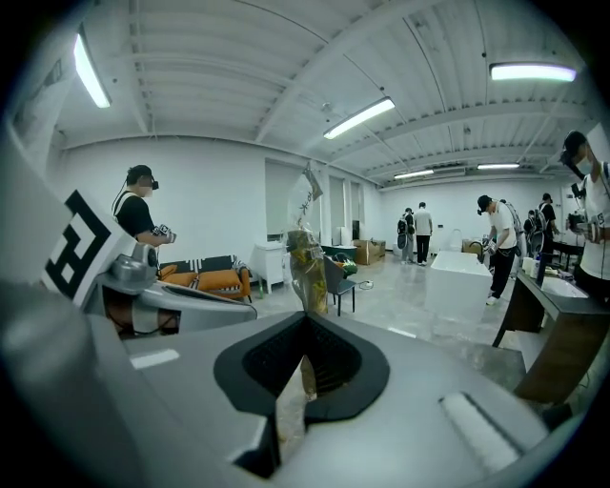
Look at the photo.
- Depth of the wrapper at pixel (308, 263) from the viewer, in m? Reply in plain English.
- It's 0.13m away.
- the depth at point (223, 233), in m? Reply in plain English.
- Its depth is about 2.21m.
- Point (349, 281) closer than point (408, 157)?
- Yes
- Could you estimate how far point (221, 202) is from the camera, in m? Reply in plain English.
- That's 2.15m.
- Give me the range from the camera to point (210, 265). Answer in m. Reply in plain English.
- Depth: 2.03m.
- Pick the farther one: point (191, 257) or point (428, 163). Reply in plain English.
- Probably point (428, 163).
- Estimate the true distance between point (223, 233) and the wrapper at pixel (308, 263). Answer in m. Reply in plain English.
- About 2.51m.
